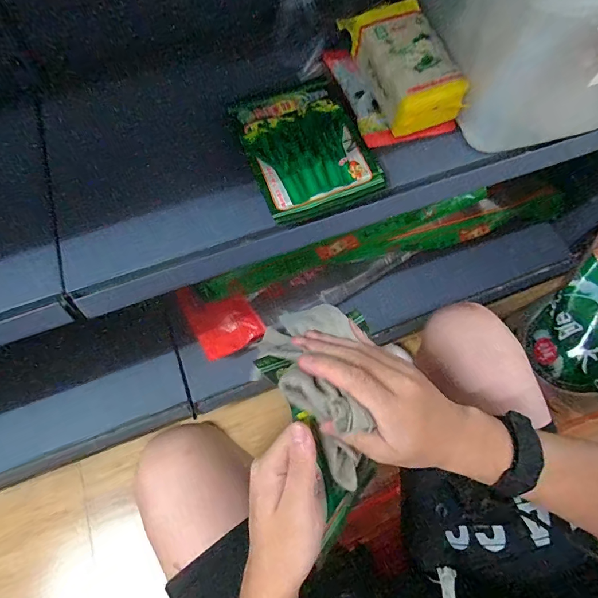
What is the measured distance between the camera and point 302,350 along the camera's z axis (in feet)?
0.978

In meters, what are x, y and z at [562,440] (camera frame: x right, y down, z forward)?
(0.234, 0.125, 0.339)

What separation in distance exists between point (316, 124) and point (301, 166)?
62mm

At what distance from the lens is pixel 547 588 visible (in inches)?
14.41

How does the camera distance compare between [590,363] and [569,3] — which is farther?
[590,363]

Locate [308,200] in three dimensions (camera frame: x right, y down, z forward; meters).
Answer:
(0.010, -0.108, 0.427)

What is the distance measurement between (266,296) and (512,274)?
57.7 centimetres

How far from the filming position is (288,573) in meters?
0.252

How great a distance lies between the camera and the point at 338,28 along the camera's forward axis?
51.0 centimetres

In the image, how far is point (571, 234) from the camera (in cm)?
84.4

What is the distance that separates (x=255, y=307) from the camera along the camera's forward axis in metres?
0.755

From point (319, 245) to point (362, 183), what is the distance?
270 millimetres

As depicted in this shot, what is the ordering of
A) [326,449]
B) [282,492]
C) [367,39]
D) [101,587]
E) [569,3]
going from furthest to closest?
[101,587] → [367,39] → [569,3] → [326,449] → [282,492]

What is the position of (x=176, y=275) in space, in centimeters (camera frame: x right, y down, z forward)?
(-17.6, -3.3, 56.2)

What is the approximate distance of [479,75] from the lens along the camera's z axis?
0.420 metres

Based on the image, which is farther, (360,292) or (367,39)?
(360,292)

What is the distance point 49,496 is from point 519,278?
3.791 feet

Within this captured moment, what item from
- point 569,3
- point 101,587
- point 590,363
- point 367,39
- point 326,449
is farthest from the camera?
point 101,587

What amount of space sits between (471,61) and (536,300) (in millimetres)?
828

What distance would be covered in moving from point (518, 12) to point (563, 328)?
520mm

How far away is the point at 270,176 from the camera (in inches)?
17.22

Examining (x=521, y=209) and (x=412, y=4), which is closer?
(x=412, y=4)

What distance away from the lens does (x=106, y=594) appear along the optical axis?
0.774 meters
